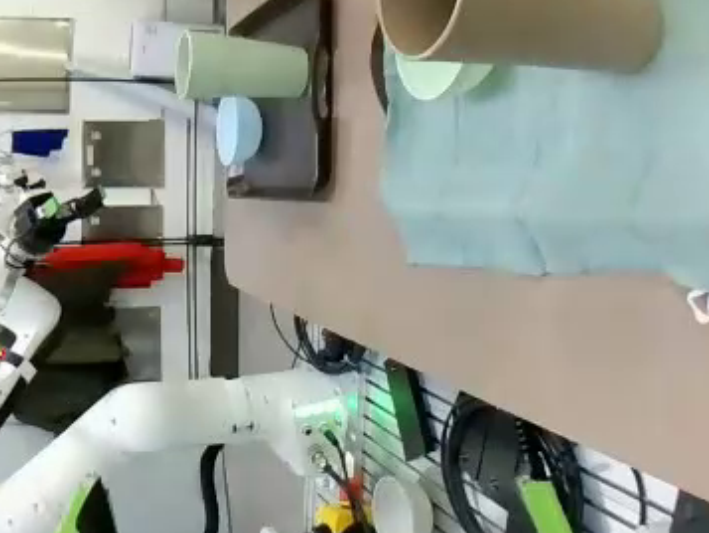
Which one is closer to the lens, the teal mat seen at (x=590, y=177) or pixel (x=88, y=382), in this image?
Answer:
The teal mat seen at (x=590, y=177)
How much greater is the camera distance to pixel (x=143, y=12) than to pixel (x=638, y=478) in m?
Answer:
~3.74 meters
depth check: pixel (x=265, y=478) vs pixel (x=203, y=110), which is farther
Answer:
Pixel (x=203, y=110)
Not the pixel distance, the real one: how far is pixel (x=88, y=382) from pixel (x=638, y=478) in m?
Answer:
~3.93 meters
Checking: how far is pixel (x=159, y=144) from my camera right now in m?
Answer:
~4.47 meters
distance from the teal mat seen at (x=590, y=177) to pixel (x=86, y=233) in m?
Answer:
~4.29 meters
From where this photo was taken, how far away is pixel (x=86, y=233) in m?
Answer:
~4.33 meters
